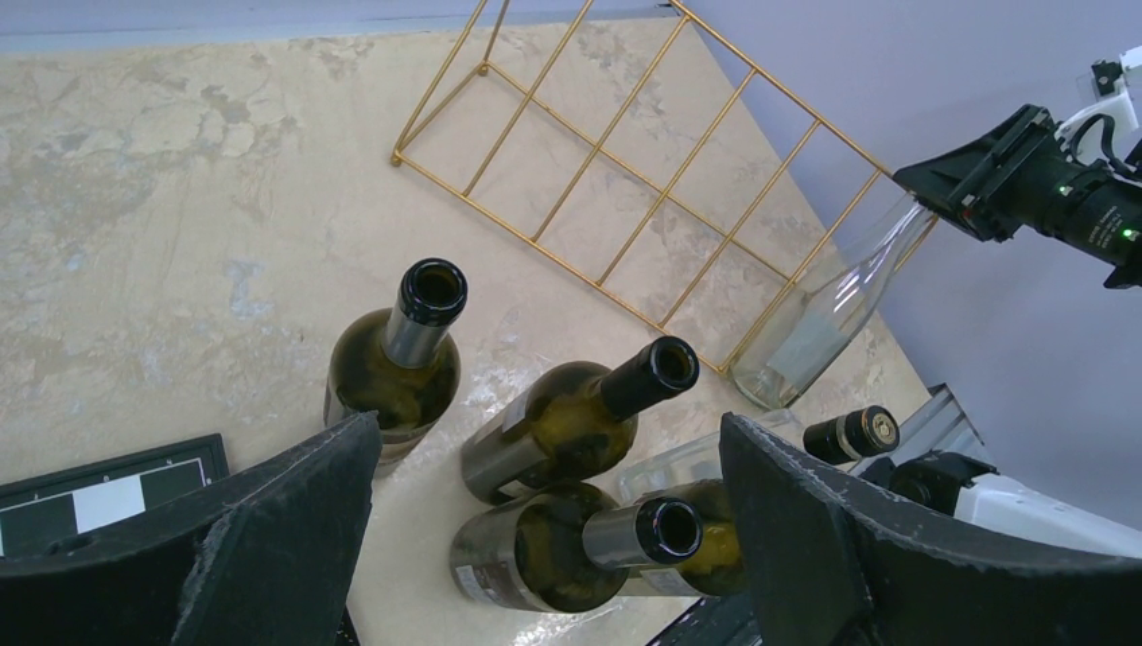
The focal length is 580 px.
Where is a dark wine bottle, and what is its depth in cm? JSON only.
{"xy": [544, 555], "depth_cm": 31.9}
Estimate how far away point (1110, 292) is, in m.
0.646
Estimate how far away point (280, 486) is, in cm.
9.6
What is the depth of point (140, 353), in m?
0.441
